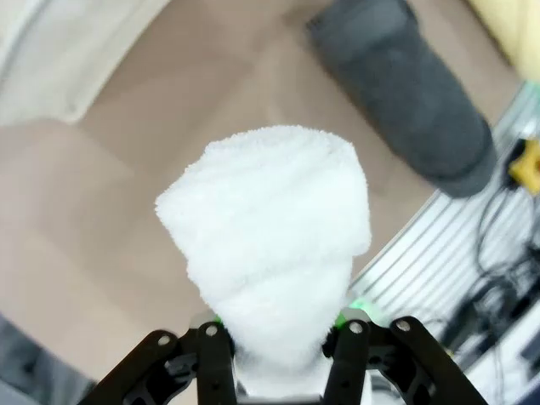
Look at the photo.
Input: depth from camera for the surface at (239, 210)
Measure in inches.
Output: 3.9
Input: depth from camera for the surface at (223, 58)
Measure in inches.
Output: 9.2
Input: depth from camera for the surface at (176, 384)
Measure in inches.
Output: 3.8
